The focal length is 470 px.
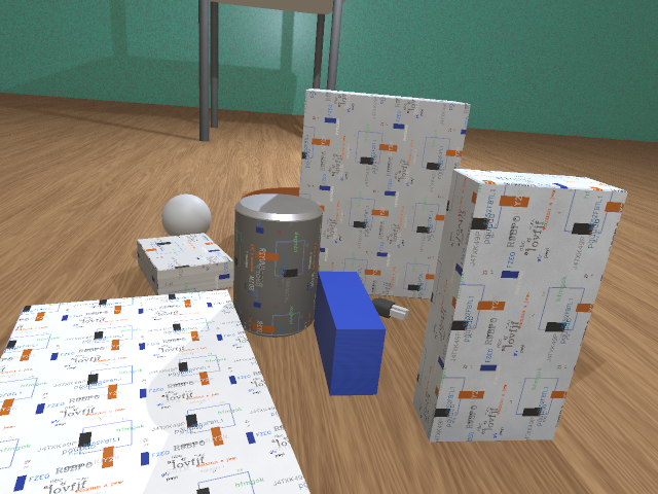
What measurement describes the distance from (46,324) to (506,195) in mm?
338

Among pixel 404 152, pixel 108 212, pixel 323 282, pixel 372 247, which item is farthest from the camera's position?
pixel 108 212

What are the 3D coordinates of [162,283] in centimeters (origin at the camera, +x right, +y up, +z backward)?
(-15.8, -3.5, -44.9)

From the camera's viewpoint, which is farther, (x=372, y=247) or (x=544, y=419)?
(x=372, y=247)

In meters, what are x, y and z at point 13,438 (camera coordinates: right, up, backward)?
(-0.167, -0.102, -0.250)

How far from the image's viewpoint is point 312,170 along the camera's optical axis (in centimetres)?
45.7

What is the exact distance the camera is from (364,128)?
44.3 cm

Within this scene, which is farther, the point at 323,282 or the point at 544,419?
the point at 323,282

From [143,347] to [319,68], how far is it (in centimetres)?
161.7

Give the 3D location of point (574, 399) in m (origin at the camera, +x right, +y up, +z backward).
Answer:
(0.186, -0.116, -0.357)

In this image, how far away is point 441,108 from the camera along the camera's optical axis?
0.438m

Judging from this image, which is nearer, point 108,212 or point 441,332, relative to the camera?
point 441,332

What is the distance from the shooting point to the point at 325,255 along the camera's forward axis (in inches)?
19.15

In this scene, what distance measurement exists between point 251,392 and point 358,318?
0.291 ft

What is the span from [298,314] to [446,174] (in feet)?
0.650

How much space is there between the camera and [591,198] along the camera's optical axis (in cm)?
25.5

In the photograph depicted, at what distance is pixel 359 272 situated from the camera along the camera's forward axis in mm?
493

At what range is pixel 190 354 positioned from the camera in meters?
0.337

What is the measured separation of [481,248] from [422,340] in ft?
0.604

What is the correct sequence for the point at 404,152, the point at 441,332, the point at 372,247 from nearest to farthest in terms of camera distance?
the point at 441,332 < the point at 404,152 < the point at 372,247

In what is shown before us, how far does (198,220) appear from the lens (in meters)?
0.580

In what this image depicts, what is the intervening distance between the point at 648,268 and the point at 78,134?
141.4 cm

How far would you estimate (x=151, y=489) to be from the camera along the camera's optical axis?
0.228 metres
